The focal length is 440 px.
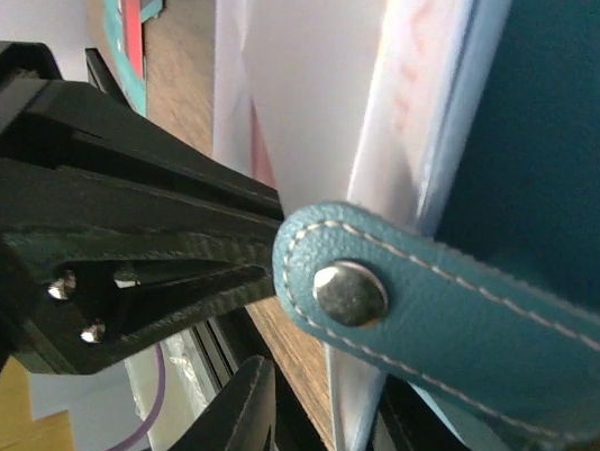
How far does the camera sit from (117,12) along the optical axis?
338 mm

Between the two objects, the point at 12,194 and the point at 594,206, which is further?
the point at 12,194

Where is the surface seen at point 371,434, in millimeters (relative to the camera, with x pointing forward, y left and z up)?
(82, -13, -39)

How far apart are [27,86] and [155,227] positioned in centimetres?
5.3

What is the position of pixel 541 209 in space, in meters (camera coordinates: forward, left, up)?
(0.074, -0.041, 0.003)

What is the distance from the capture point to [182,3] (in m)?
0.212

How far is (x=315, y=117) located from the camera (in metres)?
0.119

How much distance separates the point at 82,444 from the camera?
3.023 metres

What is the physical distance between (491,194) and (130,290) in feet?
0.330

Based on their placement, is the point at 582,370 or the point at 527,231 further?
the point at 527,231

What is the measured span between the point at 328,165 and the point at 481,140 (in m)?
0.044

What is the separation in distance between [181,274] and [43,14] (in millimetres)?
545

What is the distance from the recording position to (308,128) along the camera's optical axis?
0.123 meters

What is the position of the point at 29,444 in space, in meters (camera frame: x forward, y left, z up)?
(3.033, 1.861, -1.510)

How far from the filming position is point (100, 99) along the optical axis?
0.112 metres

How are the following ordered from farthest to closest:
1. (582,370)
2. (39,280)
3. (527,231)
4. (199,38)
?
(199,38), (39,280), (527,231), (582,370)

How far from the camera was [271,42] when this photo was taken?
137 mm

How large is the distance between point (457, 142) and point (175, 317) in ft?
0.300

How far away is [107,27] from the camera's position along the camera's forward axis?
39.1cm

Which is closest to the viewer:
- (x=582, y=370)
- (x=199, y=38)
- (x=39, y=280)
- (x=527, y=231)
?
(x=582, y=370)

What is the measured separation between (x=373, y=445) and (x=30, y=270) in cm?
7.8

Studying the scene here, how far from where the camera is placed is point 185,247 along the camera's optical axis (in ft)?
0.329

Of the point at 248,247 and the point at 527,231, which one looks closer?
the point at 527,231
